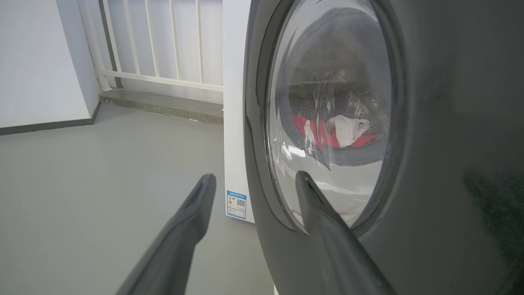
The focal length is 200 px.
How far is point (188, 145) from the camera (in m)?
1.04
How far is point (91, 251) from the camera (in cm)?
51.2
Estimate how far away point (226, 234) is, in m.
0.62
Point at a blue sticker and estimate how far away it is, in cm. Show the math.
Position in the image: (236, 204)
Edge pixels: (226, 205), (246, 205)
Size in the image = 246 − 226 = 20 px
Actual size ≈ 6.6 cm
Distance from the camera = focal length × actual size / size in the image = 200 × 6.6 / 20 = 66.0 cm
